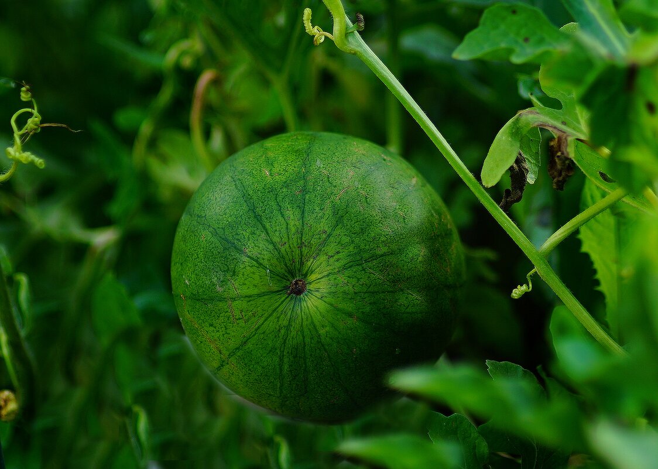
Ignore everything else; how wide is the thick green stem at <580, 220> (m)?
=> About 0.006 meters.
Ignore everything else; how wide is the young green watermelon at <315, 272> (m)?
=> About 0.157 meters.
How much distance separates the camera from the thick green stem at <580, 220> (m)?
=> About 0.426 meters.
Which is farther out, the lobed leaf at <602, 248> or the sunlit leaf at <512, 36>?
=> The lobed leaf.
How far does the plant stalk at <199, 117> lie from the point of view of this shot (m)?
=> About 0.631 meters.
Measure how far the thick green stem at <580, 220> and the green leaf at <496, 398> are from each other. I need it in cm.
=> About 14.6 centimeters.
